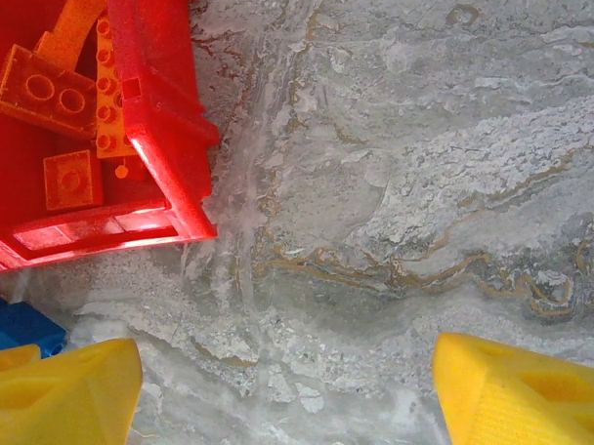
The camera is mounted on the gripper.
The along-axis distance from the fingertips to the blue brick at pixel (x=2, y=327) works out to 9.5cm.
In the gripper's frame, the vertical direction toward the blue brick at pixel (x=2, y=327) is down.
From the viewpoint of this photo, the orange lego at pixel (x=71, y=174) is 22.0cm away.
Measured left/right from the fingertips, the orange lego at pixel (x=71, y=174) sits 12.3cm left.
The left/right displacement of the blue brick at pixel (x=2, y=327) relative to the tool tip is 15.8cm left.
